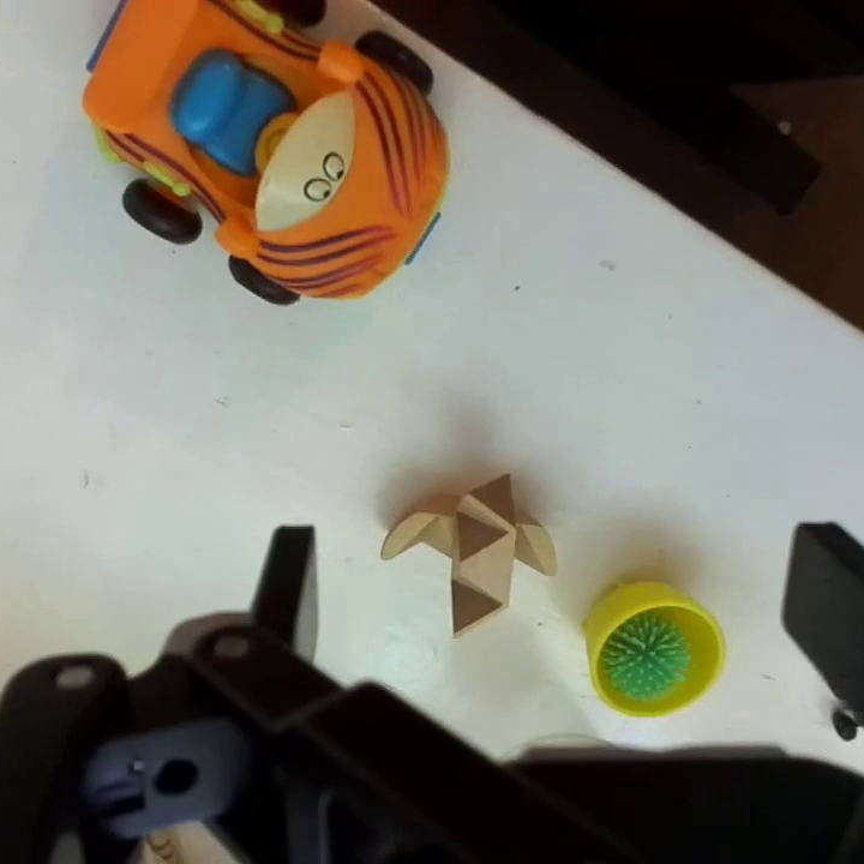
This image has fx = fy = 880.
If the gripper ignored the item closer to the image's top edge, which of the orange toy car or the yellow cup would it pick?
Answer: the yellow cup
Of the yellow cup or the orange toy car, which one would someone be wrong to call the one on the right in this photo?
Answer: the orange toy car
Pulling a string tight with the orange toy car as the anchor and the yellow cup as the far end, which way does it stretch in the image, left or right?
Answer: right
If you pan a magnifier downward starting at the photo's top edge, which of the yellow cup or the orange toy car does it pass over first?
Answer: the orange toy car
